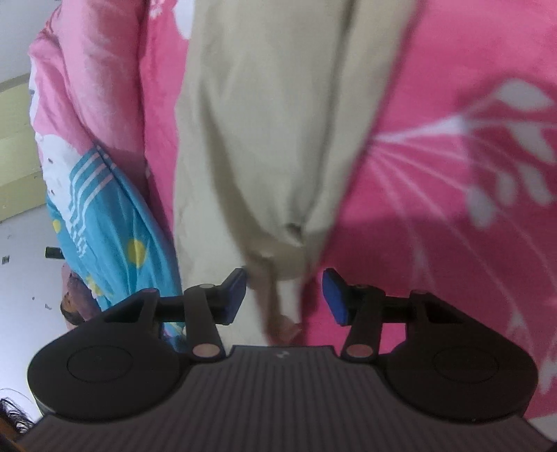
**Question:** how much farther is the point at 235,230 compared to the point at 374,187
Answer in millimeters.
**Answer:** around 55 mm

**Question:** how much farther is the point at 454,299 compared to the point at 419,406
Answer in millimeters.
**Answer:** around 57 mm

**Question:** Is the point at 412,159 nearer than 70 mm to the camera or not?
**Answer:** no

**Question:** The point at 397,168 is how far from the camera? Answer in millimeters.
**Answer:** around 102 mm

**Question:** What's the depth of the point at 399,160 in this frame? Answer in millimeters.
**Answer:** around 101 mm

